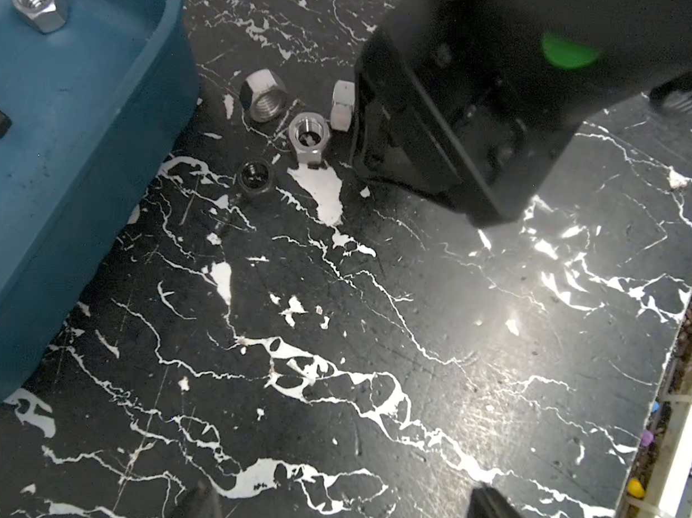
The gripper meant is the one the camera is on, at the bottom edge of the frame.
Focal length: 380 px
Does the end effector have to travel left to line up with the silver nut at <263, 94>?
yes
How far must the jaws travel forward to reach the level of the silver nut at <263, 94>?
16.5 cm forward.
